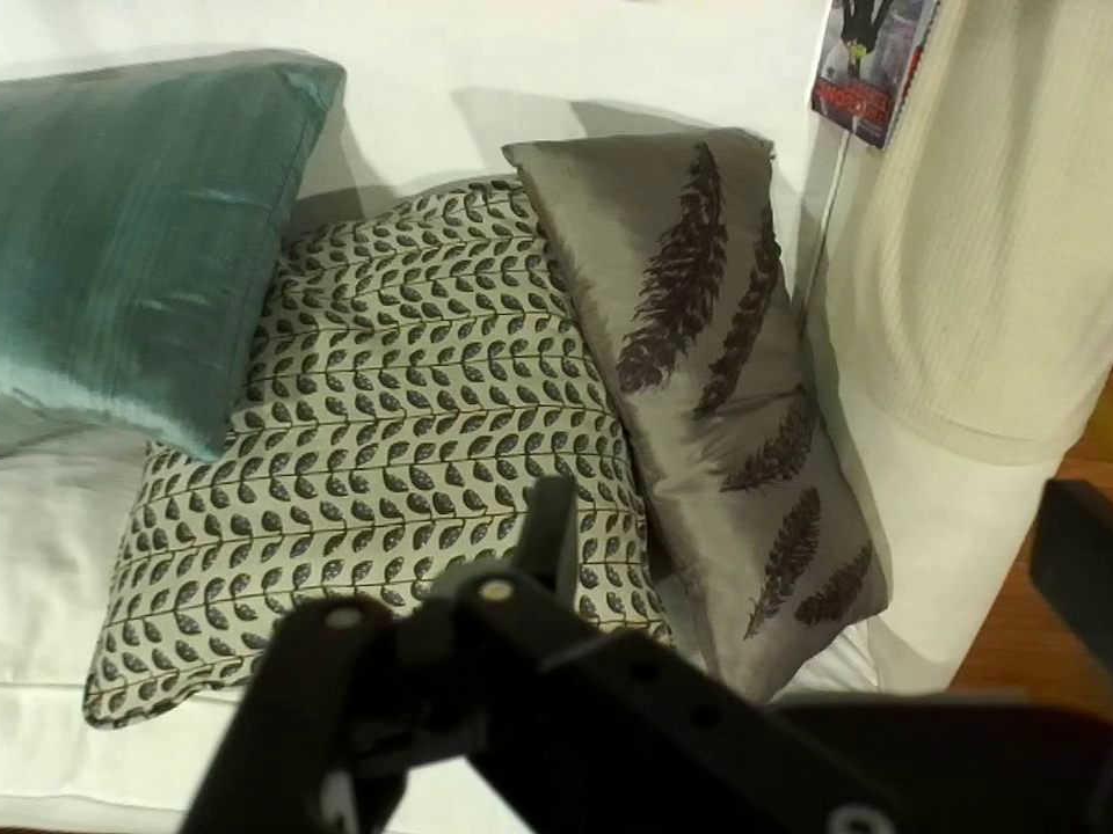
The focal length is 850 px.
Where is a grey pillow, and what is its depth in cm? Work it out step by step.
Location: (692, 445)
Opposite edges: (633, 136), (825, 647)
Span in the image = sqrt((825 - 633)**2 + (647 - 136)**2) = 546 px
Physical span ~ 46.5 cm
Depth = focal length * physical span / span in the image = 850 * 46.5 / 546 = 72.4 cm
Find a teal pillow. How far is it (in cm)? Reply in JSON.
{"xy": [102, 244], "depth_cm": 57.7}
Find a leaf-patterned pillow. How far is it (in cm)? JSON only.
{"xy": [391, 382], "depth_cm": 65.2}
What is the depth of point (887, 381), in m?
0.774
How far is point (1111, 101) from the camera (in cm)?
60.9
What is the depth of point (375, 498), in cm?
61.2
